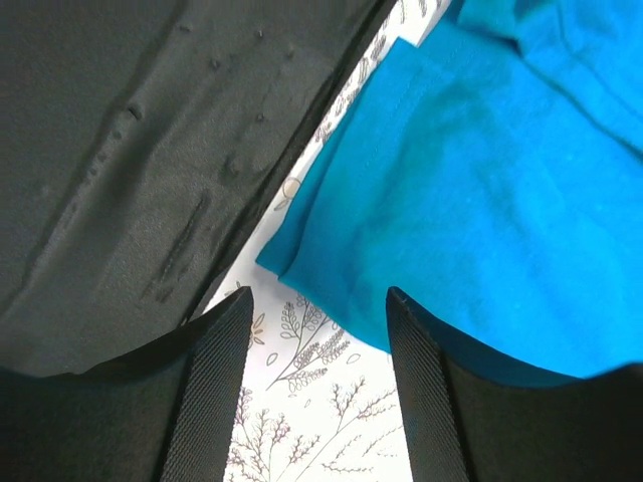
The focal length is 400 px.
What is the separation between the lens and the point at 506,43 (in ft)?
0.552

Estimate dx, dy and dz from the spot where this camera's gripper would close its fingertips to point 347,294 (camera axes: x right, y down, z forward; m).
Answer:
(0.012, 0.002, 0.023)

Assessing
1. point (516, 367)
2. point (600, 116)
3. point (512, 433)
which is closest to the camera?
point (512, 433)

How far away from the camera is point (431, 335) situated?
95mm

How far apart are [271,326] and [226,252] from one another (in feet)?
0.125

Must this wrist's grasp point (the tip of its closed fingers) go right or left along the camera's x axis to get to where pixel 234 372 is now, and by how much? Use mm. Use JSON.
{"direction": "left", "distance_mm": 25}

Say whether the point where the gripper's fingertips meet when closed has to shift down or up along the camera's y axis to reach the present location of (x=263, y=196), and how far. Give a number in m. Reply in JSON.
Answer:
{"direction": "up", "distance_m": 0.040}

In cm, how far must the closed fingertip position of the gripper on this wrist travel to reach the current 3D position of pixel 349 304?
2.8

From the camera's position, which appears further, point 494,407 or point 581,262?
point 581,262

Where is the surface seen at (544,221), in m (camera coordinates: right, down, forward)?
(0.101, -0.011, 0.178)

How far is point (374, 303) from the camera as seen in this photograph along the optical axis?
0.173 meters

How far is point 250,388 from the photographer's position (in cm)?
17.6

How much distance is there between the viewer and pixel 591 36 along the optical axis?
170 millimetres

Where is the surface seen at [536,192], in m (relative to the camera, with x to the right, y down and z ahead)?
(0.096, -0.024, 0.175)

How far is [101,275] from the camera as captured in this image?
16.1 cm

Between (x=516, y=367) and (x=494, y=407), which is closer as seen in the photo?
(x=494, y=407)

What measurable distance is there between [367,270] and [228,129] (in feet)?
0.272

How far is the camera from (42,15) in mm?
146

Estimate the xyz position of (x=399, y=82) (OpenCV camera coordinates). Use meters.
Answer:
(0.032, -0.068, 0.164)

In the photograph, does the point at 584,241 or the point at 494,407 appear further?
the point at 584,241

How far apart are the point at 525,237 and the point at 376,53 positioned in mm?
105

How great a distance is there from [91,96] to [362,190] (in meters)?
0.113

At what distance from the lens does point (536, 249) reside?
0.180m

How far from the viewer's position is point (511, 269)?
0.590ft

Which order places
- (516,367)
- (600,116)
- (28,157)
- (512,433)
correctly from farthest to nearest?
(600,116)
(28,157)
(516,367)
(512,433)

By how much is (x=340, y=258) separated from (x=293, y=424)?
8.0cm

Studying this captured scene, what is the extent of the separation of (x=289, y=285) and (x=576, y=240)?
0.439ft
